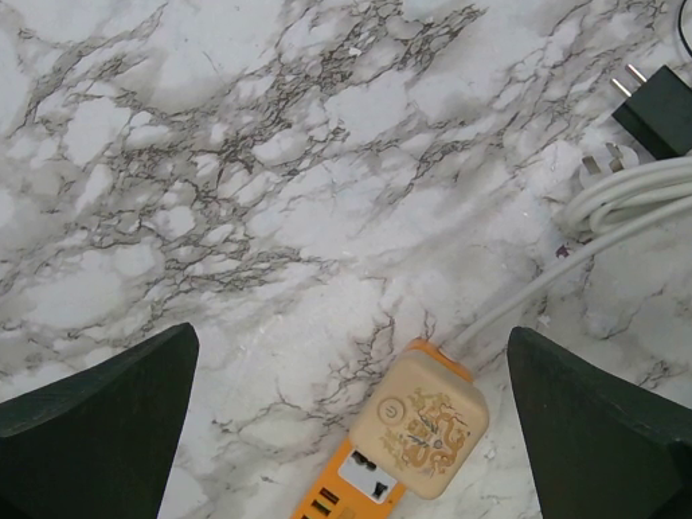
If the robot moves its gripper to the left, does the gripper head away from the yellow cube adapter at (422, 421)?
Yep.
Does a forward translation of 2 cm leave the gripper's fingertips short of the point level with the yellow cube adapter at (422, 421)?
Yep.
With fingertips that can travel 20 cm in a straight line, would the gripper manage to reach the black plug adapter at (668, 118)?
Nope.
